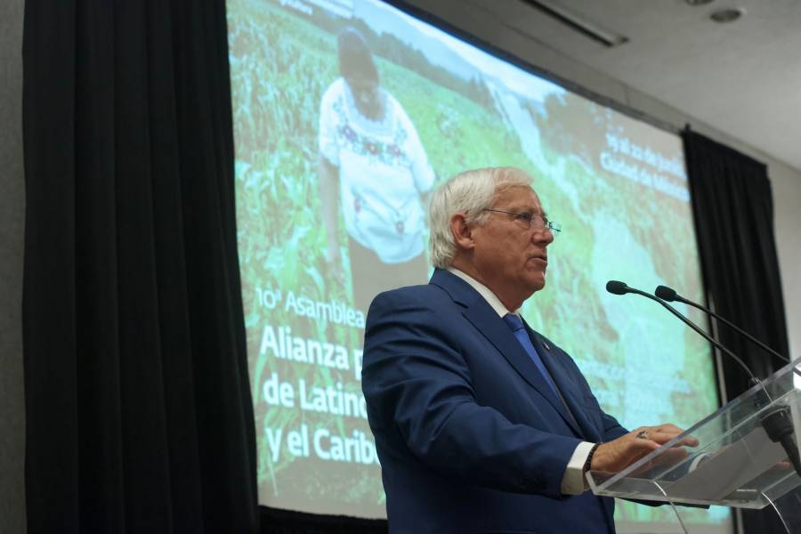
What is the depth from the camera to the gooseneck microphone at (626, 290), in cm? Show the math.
Opposite edges: (606, 283), (760, 380)
Physical span across the view ≈ 39.3 cm
Apparent span = sqrt((760 - 606)^2 + (380 - 283)^2) = 182 px
Focal length ≈ 990 px
Distance from the camera = focal length * physical span / apparent span = 990 * 39.3 / 182 = 213.8 cm
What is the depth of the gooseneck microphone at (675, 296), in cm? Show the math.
Opposite edges: (654, 289), (789, 359)
Physical span across the view ≈ 32.0 cm
Apparent span = sqrt((789 - 654)^2 + (359 - 289)^2) = 152 px
Distance from the camera = focal length * physical span / apparent span = 990 * 32.0 / 152 = 208.4 cm
